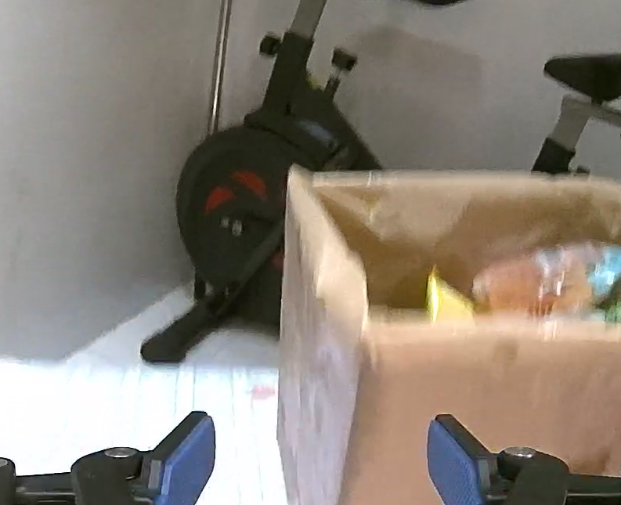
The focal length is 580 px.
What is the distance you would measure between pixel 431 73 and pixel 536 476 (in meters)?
1.410

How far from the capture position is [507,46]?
128.6 centimetres

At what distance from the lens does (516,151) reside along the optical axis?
1.348 m

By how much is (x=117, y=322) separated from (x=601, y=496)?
141.3 centimetres

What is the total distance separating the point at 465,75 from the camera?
1.356 m

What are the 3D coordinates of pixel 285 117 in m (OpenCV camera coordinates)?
(-0.054, -0.286, 1.235)

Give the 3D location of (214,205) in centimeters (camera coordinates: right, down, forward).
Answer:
(-21.5, -10.6, 130.8)

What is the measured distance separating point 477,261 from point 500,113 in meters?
1.070

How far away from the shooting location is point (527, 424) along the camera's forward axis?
0.219 metres

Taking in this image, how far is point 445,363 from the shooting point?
0.668 feet

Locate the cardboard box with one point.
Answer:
(550, 384)

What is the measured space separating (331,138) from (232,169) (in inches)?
8.87

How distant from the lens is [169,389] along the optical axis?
1.623 ft

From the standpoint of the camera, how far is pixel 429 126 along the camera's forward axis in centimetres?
143.2

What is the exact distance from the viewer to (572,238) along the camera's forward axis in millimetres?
398
